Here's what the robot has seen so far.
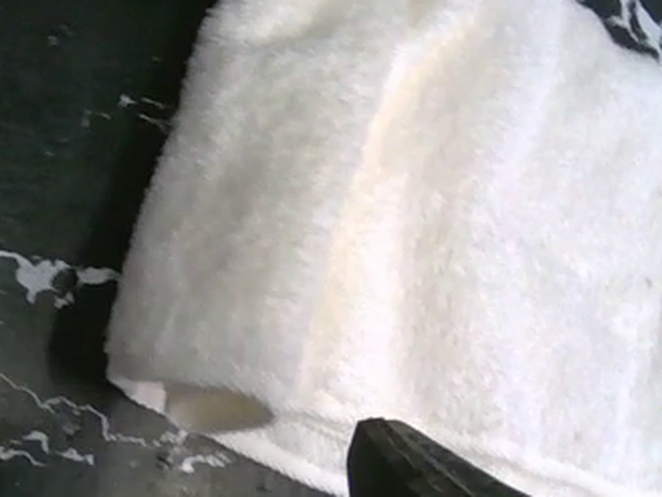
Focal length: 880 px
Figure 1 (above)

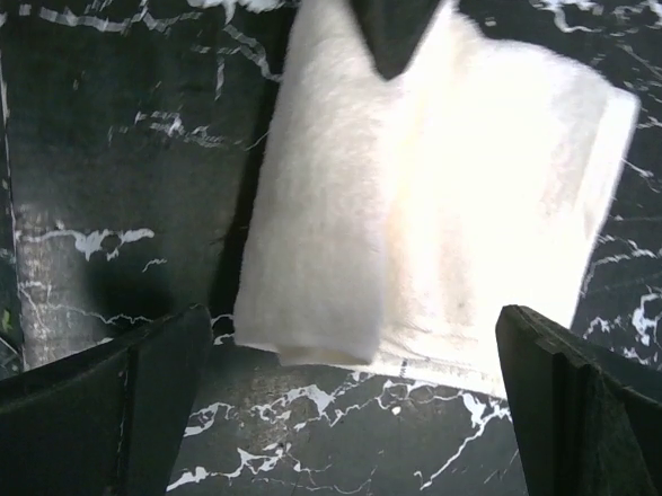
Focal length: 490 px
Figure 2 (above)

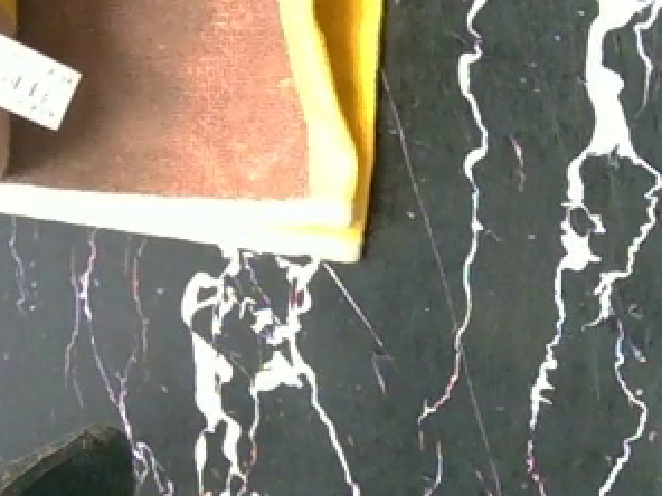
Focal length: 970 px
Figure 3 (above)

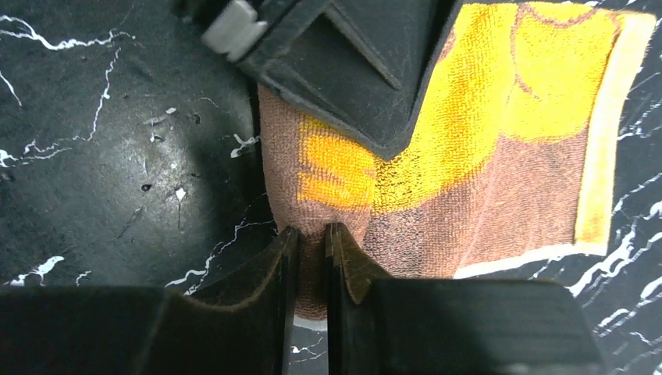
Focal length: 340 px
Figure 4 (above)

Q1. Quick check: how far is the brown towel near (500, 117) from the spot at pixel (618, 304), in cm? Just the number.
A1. 20.8

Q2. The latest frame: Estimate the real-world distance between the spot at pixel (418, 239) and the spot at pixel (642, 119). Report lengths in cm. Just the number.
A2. 17.4

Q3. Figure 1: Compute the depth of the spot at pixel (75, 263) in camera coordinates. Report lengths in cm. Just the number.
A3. 20.2

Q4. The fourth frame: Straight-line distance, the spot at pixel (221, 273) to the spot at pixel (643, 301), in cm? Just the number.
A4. 31.8

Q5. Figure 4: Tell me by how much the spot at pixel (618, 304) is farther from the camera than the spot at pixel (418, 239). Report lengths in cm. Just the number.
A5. 9.0

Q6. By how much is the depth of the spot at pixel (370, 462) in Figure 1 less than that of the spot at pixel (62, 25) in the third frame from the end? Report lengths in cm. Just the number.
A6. 5.2

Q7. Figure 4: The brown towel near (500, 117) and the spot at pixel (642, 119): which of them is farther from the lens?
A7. spot at pixel (642, 119)

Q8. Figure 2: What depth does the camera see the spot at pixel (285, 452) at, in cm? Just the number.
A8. 21.3

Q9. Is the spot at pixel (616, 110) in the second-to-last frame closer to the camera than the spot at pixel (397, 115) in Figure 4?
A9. No

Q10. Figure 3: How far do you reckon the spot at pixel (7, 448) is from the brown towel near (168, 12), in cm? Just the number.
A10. 19.9

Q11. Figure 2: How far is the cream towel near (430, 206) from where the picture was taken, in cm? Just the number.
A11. 21.4

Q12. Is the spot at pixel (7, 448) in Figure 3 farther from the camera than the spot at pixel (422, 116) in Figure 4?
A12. Yes

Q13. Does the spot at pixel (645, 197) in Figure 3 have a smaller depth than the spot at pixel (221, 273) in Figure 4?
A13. No

